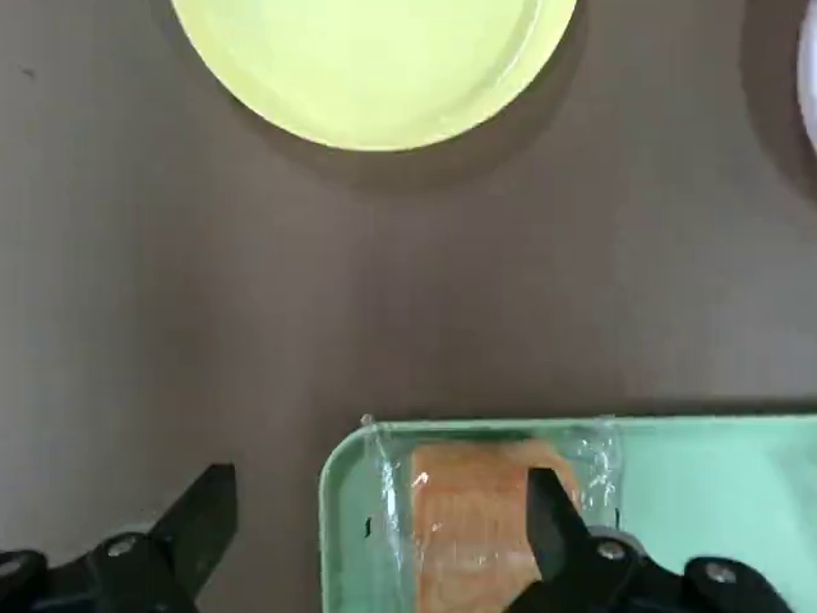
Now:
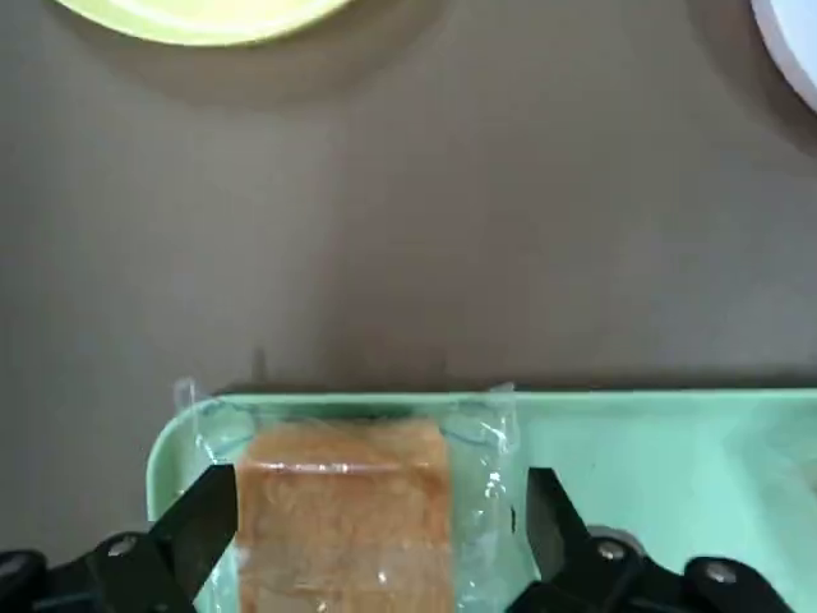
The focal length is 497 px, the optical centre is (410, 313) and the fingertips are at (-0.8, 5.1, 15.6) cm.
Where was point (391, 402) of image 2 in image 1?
[515, 427]
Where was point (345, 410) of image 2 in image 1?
[478, 433]
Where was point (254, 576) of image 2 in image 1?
[428, 561]
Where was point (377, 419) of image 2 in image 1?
[504, 440]
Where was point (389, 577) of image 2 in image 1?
[526, 563]
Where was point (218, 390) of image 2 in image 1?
[380, 417]
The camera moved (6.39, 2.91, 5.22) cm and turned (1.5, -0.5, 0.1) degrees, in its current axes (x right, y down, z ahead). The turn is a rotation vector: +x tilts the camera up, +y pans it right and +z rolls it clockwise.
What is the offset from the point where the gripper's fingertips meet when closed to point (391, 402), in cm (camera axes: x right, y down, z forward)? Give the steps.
In image 1: (515, 427)
Lens distortion: small
Corrected for the turn = (515, 427) rotated by (-1.5, 0.5, -0.1) degrees = (520, 441)
Parallax in x = 520 - 391 = 129 px
Pixels from centre = 520 - 410 = 110 px
Depth = (focal length · move right - pixels from centre · move ahead) / parallax = (497 · 6.39 - 110 · 5.22) / 129 = (3175.83 - 574.2) / 129 = 2601.63 / 129 = 20.2 cm
Right of the camera = (x - centre x) · depth / focal length = (391 - 410) · 20.2 / 497 = -0.8 cm
Down from the camera = (y - centre y) · depth / focal length = (402 - 313) · 20.2 / 497 = 3.6 cm
From the fingertips = (right, down, depth) - fingertips = (-0.8, 3.6, 20.2) - (-0.8, 5.1, 15.6) = (0.0, -1.5, 4.6) cm
Would closing now pinch that exact spot? no
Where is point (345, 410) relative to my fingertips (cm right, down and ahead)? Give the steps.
In image 1: (478, 433)
Lens distortion: small
Corrected for the turn = (478, 433) rotated by (-1.5, 0.5, -0.1) degrees = (483, 447)
Parallax in x = 483 - 345 = 138 px
Pixels from centre = 483 - 410 = 73 px
Depth = (focal length · move right - pixels from centre · move ahead) / parallax = (497 · 6.39 - 73 · 5.22) / 138 = (3175.83 - 381.06) / 138 = 2794.77 / 138 = 20.3 cm
Right of the camera = (x - centre x) · depth / focal length = (345 - 410) · 20.3 / 497 = -2.7 cm
Down from the camera = (y - centre y) · depth / focal length = (410 - 313) · 20.3 / 497 = 4.0 cm
From the fingertips = (right, down, depth) - fingertips = (-2.7, 4.0, 20.3) - (-0.8, 5.1, 15.6) = (-1.9, -1.1, 4.7) cm
Would closing now pinch that exact spot? no
